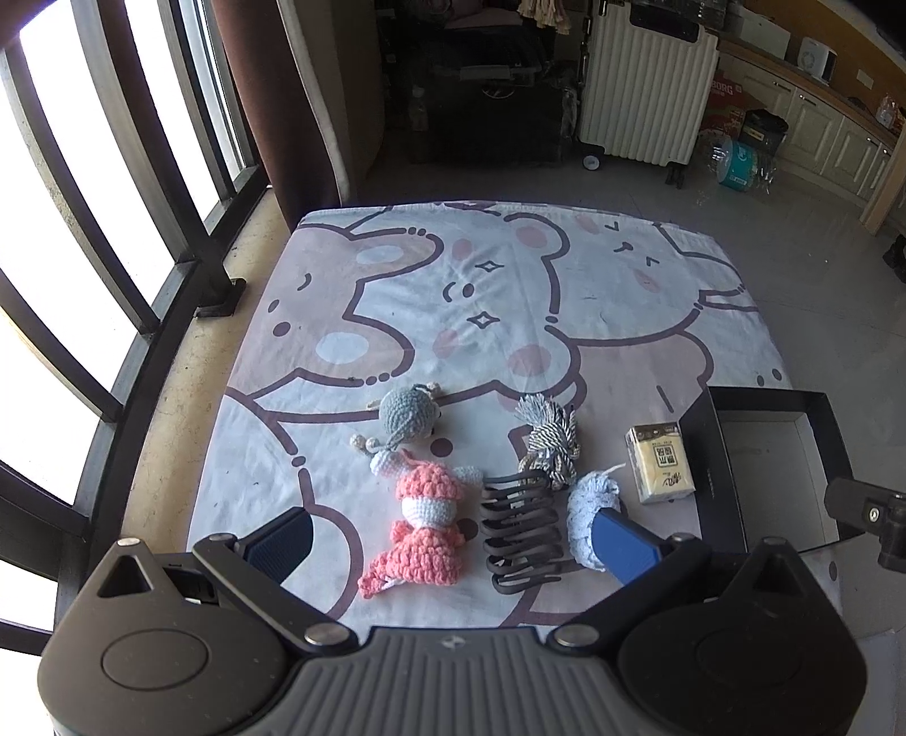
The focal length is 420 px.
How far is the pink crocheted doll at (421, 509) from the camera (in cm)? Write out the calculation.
True size ≈ 10.2 cm
Edges: (413, 582), (427, 462)
Apparent size = √((427 - 413)² + (582 - 462)²) = 121 px
Depth = focal length · true size / apparent size = 420 · 10.2 / 121 = 35.4 cm
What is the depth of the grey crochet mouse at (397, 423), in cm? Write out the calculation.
True size ≈ 4.9 cm
Edges: (387, 393), (404, 442)
Apparent size = √((404 - 387)² + (442 - 393)²) = 52 px
Depth = focal length · true size / apparent size = 420 · 4.9 / 52 = 39.6 cm
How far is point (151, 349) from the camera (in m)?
0.431
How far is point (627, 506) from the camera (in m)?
0.377
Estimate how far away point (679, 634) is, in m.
0.055
